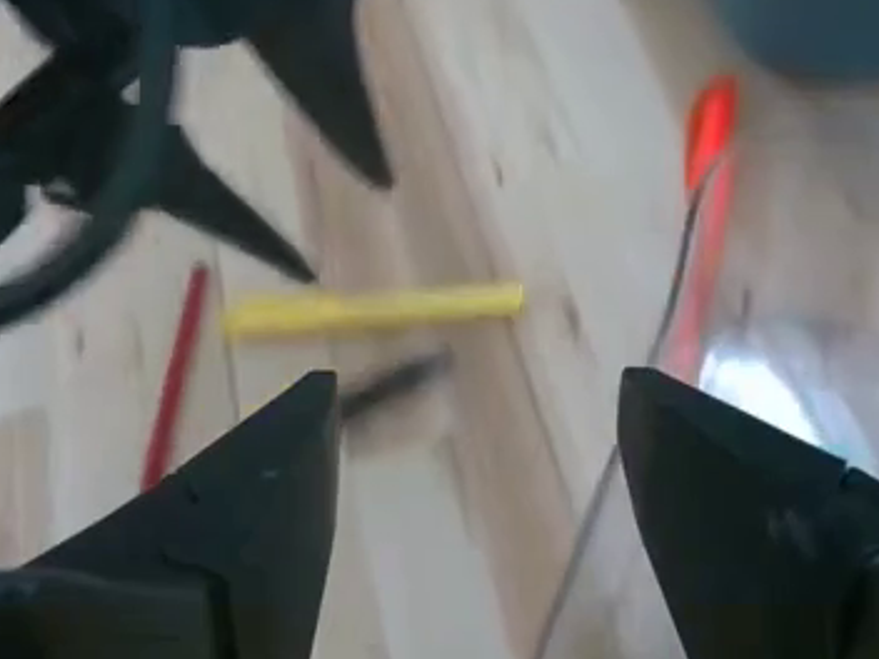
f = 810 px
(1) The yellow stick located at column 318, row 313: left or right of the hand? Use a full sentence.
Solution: Relative to the end effector, the yellow stick located at column 318, row 313 falls on the left.
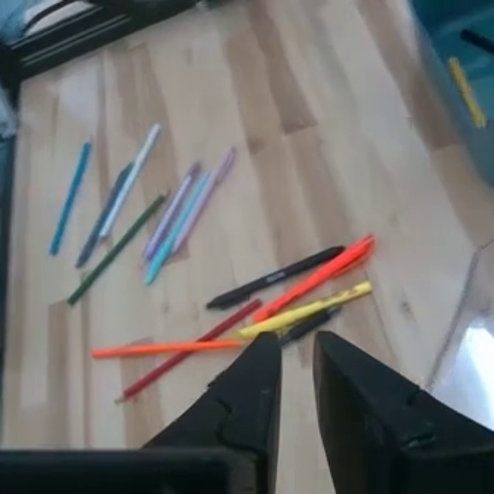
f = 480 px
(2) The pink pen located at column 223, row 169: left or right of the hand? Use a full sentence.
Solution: Relative to the end effector, the pink pen located at column 223, row 169 falls on the left.
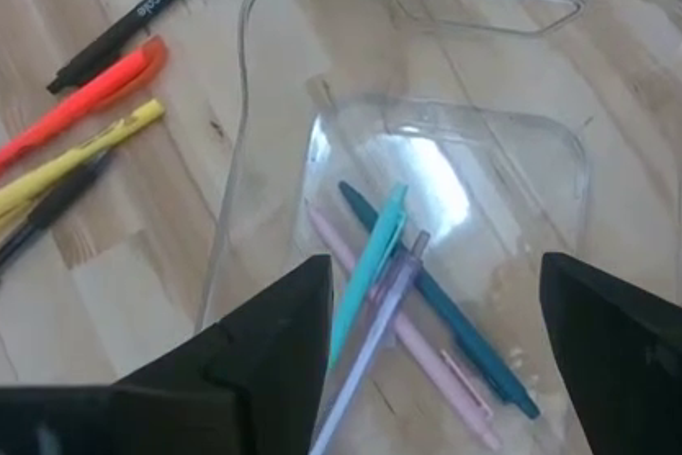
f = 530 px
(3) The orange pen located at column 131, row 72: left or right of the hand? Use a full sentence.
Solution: Relative to the end effector, the orange pen located at column 131, row 72 falls on the left.
